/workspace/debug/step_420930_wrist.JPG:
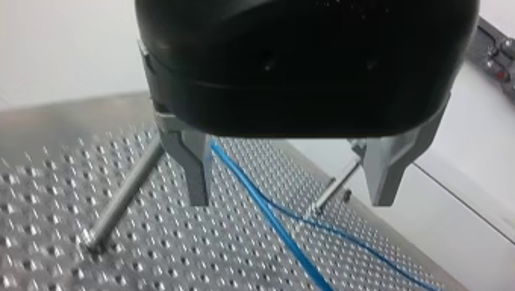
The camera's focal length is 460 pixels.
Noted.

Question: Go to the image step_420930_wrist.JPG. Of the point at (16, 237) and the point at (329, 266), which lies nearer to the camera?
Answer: the point at (16, 237)

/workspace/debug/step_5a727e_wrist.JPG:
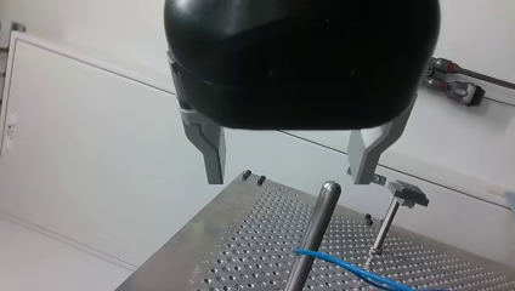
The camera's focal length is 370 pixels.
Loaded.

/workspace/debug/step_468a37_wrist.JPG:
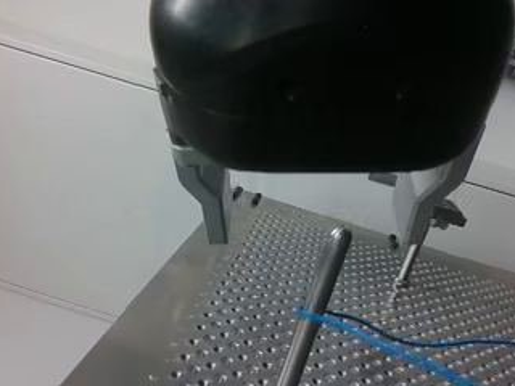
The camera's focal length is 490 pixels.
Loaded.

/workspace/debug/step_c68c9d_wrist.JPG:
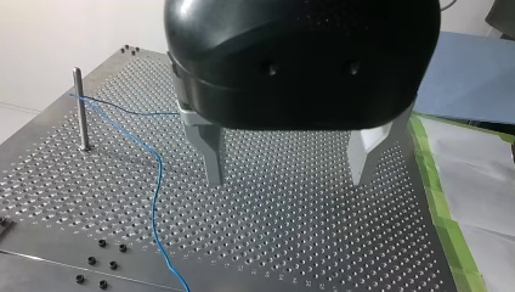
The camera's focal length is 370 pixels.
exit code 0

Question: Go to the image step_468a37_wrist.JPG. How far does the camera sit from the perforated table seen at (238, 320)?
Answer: 420 millimetres

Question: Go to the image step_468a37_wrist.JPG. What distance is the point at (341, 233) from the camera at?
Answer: 234 millimetres

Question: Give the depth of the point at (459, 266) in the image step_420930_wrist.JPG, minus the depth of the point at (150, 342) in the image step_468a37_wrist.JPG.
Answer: 780 millimetres

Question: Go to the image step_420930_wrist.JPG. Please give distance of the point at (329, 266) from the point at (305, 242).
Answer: 36 millimetres

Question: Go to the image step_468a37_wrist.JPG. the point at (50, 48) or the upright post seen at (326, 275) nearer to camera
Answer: the upright post seen at (326, 275)

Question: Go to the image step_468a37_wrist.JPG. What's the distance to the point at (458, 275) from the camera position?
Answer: 645 millimetres

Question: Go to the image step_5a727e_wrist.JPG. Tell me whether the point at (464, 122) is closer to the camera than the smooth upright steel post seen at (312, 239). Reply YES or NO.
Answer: NO

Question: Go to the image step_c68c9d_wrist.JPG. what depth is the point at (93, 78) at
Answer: 878 millimetres

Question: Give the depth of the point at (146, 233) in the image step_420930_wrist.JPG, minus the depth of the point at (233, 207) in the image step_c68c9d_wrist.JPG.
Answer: -278 millimetres

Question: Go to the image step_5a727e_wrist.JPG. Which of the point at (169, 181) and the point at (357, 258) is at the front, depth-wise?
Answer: the point at (357, 258)

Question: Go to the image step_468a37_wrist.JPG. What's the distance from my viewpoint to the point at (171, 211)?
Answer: 1303 millimetres

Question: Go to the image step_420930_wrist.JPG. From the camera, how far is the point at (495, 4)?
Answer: 1227 millimetres

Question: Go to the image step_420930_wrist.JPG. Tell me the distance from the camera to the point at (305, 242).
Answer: 497 millimetres

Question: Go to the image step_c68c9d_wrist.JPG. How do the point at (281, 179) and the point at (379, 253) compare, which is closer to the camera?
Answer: the point at (379, 253)

